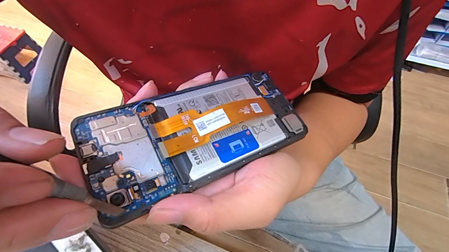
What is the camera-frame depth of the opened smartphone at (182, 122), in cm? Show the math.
Edges: (85, 179), (276, 86)
True span across the line of sight ~ 15.6 cm
Apparent span = sqrt((276 - 85)**2 + (179 - 86)**2) = 212 px
Focal length ~ 230 px
Depth = focal length * true span / apparent span = 230 * 15.6 / 212 = 16.9 cm
